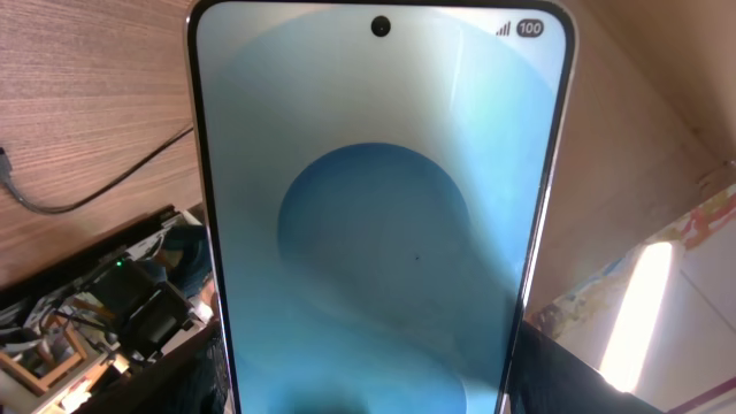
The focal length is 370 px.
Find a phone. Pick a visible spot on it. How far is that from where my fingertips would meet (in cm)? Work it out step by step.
Where the fingertips would meet: at (364, 339), depth ≈ 9.5 cm
Phone: at (380, 107), depth ≈ 7.2 cm
Forward = object depth − fingertip depth = 7.2 − 9.5 = -2.3 cm
Right of the fingertips ≈ 0.3 cm
Down from the fingertips ≈ -5.3 cm
Straight-line distance = √(forward² + right² + down²) = √((-2.3)² + 0.3² + (-5.3)²) = 5.8 cm
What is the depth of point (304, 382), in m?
0.095
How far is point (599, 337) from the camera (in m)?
2.324
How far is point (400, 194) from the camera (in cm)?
7.8
